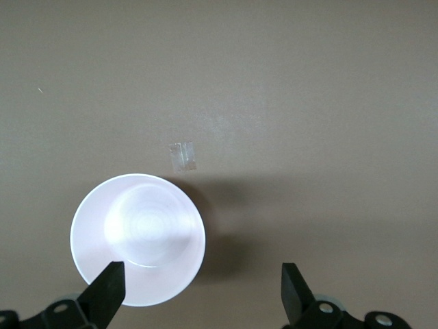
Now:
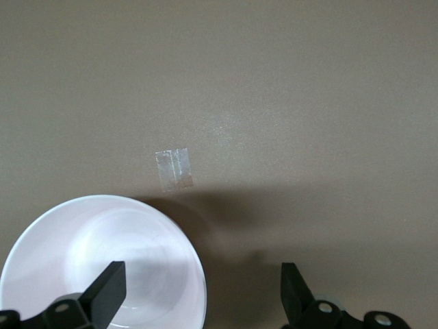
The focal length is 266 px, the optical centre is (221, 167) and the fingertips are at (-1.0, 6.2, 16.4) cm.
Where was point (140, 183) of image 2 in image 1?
[158, 166]
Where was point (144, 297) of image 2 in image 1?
[160, 247]
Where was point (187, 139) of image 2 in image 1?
[192, 135]
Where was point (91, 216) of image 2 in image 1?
[122, 189]
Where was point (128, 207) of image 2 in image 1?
[149, 183]
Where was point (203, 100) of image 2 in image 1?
[204, 106]
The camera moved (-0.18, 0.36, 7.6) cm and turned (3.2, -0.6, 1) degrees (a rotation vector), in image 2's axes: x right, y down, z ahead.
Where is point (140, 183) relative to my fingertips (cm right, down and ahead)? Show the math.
Same point in image 1: (158, 166)
Lens distortion: small
Corrected for the turn = (158, 166) rotated by (-3.2, 0.6, -1) degrees = (161, 182)
Shift in x = 161 − 140 = 21 px
Pixels from centre = 161 − 221 = -60 px
Depth = (focal length × move right − pixels from centre × move ahead) ÷ shift = (266 × (-0.18) − (-60) × 7.6) ÷ 21 = (-47.88 − (-456)) ÷ 21 = 408.12 ÷ 21 = 19.4 cm
Right of the camera = (x − centre x) × depth ÷ focal length = (140 − 221) × 19.4 ÷ 266 = -5.9 cm
Down from the camera = (y − centre y) × depth ÷ focal length = (183 − 167) × 19.4 ÷ 266 = 1.2 cm
Offset = (right, down, depth) − fingertips = (-5.9, 1.2, 19.4) − (-1.0, 6.2, 16.4) = (-4.9, -5.0, 3.0) cm
If I closed now, would that point be between the fingertips? no
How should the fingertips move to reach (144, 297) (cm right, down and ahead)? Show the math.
Same point in image 1: (160, 247)
Lens distortion: small
Corrected for the turn = (160, 247) rotated by (-3.2, 0.6, -1) degrees = (163, 264)
Shift in y = 264 − 297 = -33 px
Pixels from centre = 264 − 167 = 97 px
Depth = (focal length × move down − pixels from centre × move ahead) ÷ shift = (266 × 0.36 − 97 × 7.6) ÷ (-33) = (95.76 − 737.2) ÷ (-33) = -641.44 ÷ (-33) = 19.4 cm
Right of the camera = (x − centre x) × depth ÷ focal length = (144 − 221) × 19.4 ÷ 266 = -5.6 cm
Down from the camera = (y − centre y) × depth ÷ focal length = (297 − 167) × 19.4 ÷ 266 = 9.5 cm
Offset = (right, down, depth) − fingertips = (-5.6, 9.5, 19.4) − (-1.0, 6.2, 16.4) = (-4.6, 3.3, 3.0) cm
If I closed now, would that point be between the fingertips? no
